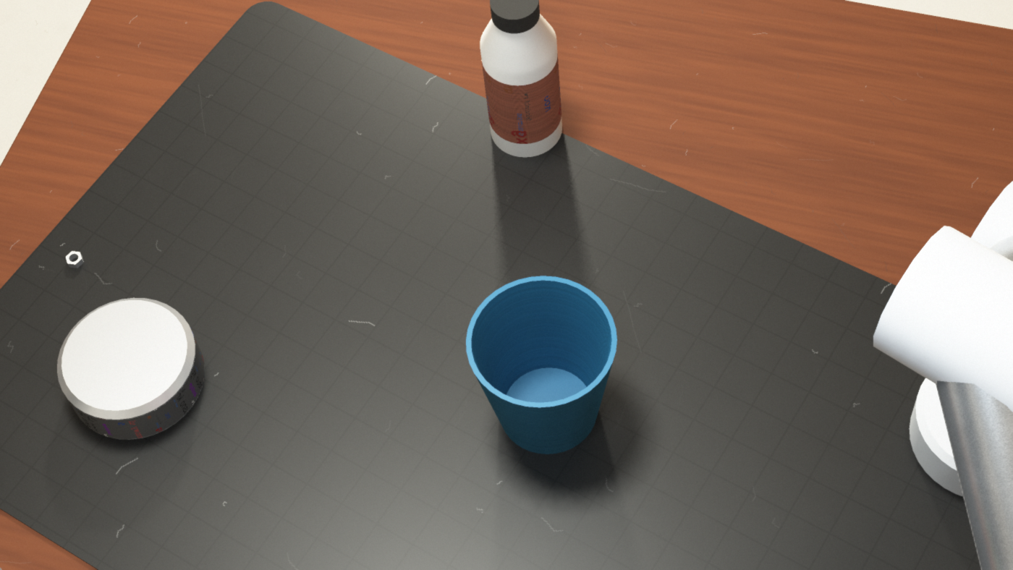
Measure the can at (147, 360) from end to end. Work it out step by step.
Physical span ≈ 8.3 cm
Edges: (68, 400), (194, 337)
Span in pixels = sqrt((194 - 68)^2 + (400 - 337)^2) = 141 px
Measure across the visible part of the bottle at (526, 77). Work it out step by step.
Physical span ≈ 4.7 cm
Edges: (484, 80), (558, 75)
Span in pixels = sqrt((558 - 484)^2 + (80 - 75)^2) = 74 px
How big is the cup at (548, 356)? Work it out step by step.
Physical span ≈ 10.1 cm
Edges: (510, 283), (589, 432)
Span in pixels = sqrt((589 - 510)^2 + (432 - 283)^2) = 169 px
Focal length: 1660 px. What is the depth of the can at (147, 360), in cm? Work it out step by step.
Depth = focal length * physical span / span in pixels = 1660 * 8.3 / 141 = 97.7 cm
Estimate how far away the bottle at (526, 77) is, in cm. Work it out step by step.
Depth = focal length * physical span / span in pixels = 1660 * 4.7 / 74 = 105.4 cm
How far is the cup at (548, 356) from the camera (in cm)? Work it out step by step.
Depth = focal length * physical span / span in pixels = 1660 * 10.1 / 169 = 99.2 cm
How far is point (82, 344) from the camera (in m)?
1.015
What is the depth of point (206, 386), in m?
1.034
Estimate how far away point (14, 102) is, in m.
2.219
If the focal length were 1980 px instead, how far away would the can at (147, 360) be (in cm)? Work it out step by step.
Depth = focal length * physical span / span in pixels = 1980 * 8.3 / 141 = 116.6 cm
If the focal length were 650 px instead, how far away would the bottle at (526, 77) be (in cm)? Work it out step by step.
Depth = focal length * physical span / span in pixels = 650 * 4.7 / 74 = 41.3 cm
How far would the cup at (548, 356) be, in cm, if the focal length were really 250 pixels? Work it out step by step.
Depth = focal length * physical span / span in pixels = 250 * 10.1 / 169 = 14.9 cm
